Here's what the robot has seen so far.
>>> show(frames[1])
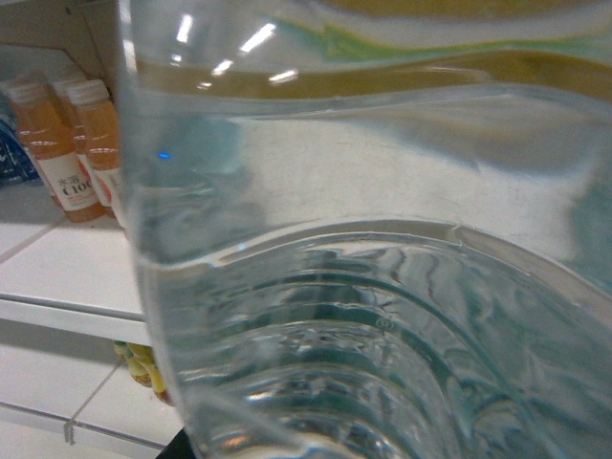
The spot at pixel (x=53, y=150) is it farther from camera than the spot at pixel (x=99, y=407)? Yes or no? no
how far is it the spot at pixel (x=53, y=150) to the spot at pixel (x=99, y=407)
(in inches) 16.9
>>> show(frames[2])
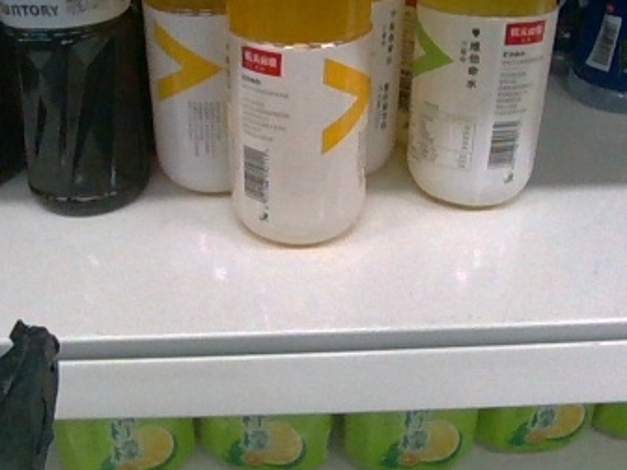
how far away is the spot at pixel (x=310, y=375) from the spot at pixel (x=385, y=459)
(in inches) 10.4
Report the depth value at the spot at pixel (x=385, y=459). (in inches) 21.3
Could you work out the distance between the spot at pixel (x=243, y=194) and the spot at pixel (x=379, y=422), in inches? 10.0
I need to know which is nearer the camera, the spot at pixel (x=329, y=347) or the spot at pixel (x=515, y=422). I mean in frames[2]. spot at pixel (x=329, y=347)
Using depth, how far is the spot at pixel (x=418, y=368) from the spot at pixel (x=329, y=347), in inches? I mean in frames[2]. 1.4
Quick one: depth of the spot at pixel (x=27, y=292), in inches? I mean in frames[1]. 18.2
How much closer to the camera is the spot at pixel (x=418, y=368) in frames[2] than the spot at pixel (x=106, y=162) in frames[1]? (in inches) 7.7
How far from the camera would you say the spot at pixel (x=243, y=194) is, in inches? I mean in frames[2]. 13.4
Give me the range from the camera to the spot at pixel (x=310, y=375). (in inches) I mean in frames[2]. 12.0
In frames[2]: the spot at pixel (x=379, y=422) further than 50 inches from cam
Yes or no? no
